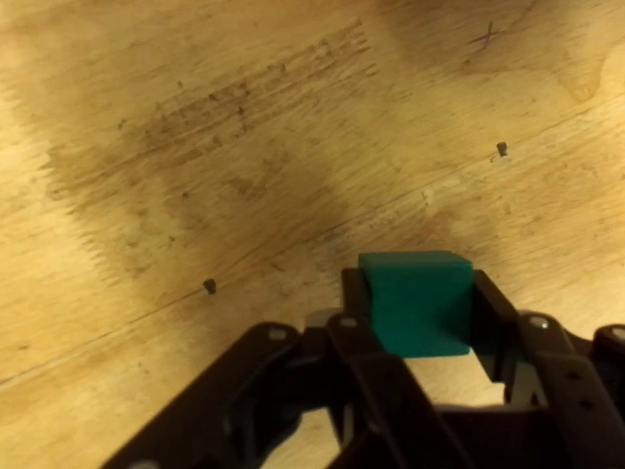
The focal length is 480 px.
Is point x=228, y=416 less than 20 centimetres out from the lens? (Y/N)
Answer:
Y
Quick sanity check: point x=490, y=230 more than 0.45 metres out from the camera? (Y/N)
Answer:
N
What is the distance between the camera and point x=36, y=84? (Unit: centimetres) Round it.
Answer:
About 18 centimetres
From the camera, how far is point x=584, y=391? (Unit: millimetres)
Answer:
About 90 millimetres
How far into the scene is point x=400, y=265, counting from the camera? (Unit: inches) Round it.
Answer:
About 6 inches
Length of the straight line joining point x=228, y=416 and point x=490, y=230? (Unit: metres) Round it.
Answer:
About 0.16 metres
